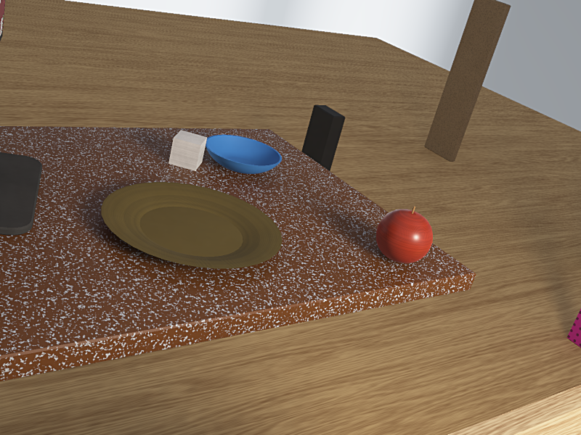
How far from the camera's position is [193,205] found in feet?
3.349

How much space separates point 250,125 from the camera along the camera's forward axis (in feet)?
12.189

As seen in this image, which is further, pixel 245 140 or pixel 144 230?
pixel 245 140

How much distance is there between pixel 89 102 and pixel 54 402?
2092mm

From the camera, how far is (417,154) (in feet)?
13.041

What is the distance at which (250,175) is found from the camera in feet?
3.913

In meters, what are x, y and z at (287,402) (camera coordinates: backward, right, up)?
(-1.803, -0.008, -0.457)

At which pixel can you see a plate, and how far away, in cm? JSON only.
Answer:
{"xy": [191, 225], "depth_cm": 96.9}

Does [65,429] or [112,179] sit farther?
[65,429]

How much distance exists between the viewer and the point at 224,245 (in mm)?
940

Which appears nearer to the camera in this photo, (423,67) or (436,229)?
(436,229)

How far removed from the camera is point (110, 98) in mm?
3558

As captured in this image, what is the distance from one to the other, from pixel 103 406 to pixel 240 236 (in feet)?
2.778

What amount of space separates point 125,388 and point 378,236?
3.060ft

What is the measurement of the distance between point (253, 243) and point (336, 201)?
26.2 centimetres

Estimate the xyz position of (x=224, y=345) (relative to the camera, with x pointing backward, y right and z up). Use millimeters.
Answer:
(-1954, -175, -342)

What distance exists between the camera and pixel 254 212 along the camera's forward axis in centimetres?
102.6

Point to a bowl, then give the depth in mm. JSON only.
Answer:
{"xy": [242, 154], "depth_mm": 1251}

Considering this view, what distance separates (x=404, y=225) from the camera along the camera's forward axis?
3.255 feet
